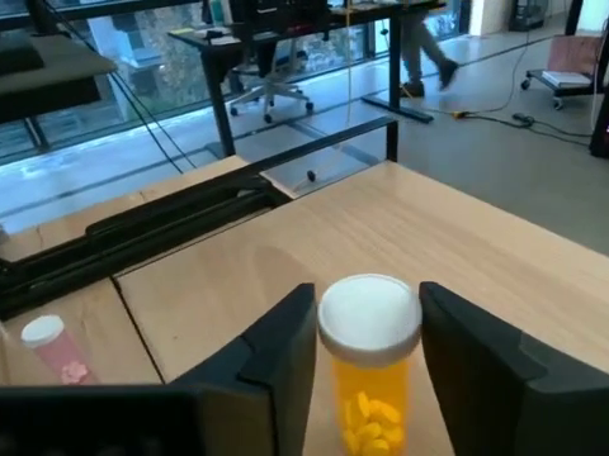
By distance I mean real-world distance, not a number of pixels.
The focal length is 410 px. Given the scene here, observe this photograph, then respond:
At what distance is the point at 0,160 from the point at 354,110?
2543 mm

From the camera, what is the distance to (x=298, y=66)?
10.645 ft

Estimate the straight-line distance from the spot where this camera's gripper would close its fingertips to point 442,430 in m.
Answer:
0.061

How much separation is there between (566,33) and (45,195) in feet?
12.722

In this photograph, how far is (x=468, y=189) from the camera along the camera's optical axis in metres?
2.071

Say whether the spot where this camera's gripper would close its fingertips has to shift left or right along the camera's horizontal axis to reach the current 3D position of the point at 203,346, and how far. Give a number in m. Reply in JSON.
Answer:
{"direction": "left", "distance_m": 0.061}

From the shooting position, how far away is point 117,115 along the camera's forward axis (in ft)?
10.977

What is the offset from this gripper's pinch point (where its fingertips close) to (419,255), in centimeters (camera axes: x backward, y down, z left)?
(-9.8, -0.5, -4.0)

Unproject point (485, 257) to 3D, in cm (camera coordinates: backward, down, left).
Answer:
(-19.9, 1.5, -9.0)

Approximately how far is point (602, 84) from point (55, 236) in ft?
10.853

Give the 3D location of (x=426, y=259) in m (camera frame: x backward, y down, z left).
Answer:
(-0.203, 0.016, -0.062)

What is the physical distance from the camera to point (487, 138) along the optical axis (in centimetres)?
252.3

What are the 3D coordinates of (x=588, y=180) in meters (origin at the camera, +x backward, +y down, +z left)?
(-2.008, -0.246, -1.462)

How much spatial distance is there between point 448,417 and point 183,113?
3.680 metres

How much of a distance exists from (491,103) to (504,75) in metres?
0.707

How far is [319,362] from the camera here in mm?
162

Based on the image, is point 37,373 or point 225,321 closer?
point 225,321

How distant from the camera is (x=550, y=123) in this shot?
2.577 metres

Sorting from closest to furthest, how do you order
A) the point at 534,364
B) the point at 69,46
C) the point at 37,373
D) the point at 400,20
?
the point at 534,364
the point at 37,373
the point at 69,46
the point at 400,20

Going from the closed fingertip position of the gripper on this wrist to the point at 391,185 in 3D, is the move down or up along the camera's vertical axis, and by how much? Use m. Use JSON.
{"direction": "up", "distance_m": 0.046}

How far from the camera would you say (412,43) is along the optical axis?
10.133ft

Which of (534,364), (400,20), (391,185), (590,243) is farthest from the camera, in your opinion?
(400,20)

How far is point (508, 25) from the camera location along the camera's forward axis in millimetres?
4367

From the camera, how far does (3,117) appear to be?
0.676 meters

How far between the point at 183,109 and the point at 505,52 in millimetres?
3172

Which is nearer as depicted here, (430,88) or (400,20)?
(400,20)

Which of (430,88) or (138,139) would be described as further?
(430,88)
